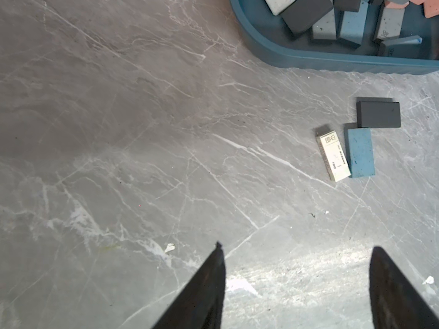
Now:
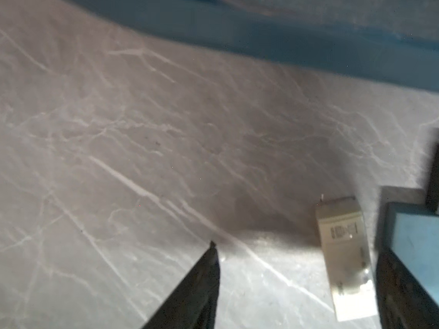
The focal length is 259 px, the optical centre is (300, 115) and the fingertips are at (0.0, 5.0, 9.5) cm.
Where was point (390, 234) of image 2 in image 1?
[348, 140]
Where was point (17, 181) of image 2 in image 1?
[175, 153]
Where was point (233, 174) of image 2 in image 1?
[279, 130]
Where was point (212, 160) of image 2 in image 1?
[268, 125]
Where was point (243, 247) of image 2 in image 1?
[288, 164]
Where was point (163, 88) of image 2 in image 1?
[244, 97]
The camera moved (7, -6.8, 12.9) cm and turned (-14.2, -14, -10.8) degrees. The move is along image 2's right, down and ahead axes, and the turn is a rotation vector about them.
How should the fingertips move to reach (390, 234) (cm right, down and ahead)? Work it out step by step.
In image 1: (348, 140)
Lens distortion: small
With the camera's turn undone = (348, 140) rotated by (14.2, 14, 10.8) degrees = (418, 91)
Disparity in y = 91 − 234 = -143 px
Pixels from centre = 91 − 115 = -24 px
Depth = (focal length × move down − pixels from centre × move ahead) ÷ disparity = (259 × (-6.8) − (-24) × 12.9) ÷ (-143) = (-1761.2 − (-309.6)) ÷ (-143) = -1451.6 ÷ (-143) = 10.2 cm
Right of the camera ≈ 3.5 cm
Down from the camera ≈ 4.4 cm
From the fingertips = (right, down, depth) − fingertips = (3.5, 4.4, 10.2) − (0.0, 5.0, 9.5) = (3.5, -0.6, 0.7) cm
Between the fingers? maybe
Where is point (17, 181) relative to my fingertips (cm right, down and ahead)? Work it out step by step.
In image 1: (175, 153)
Lens distortion: small
With the camera's turn undone = (175, 153) rotated by (14.2, 14, 10.8) degrees = (247, 71)
Disparity in x = 247 − 17 = 230 px
Pixels from centre = 247 − 300 = -53 px
Depth = (focal length × move right − pixels from centre × move ahead) ÷ disparity = (259 × 7 − (-53) × 12.9) ÷ 230 = (1813 − (-683.7)) ÷ 230 = 2496.7 ÷ 230 = 10.9 cm
Right of the camera ≈ -11.9 cm
Down from the camera ≈ 2.6 cm
From the fingertips = (right, down, depth) − fingertips = (-11.9, 2.6, 10.9) − (0.0, 5.0, 9.5) = (-11.9, -2.4, 1.4) cm
Between the fingers? no
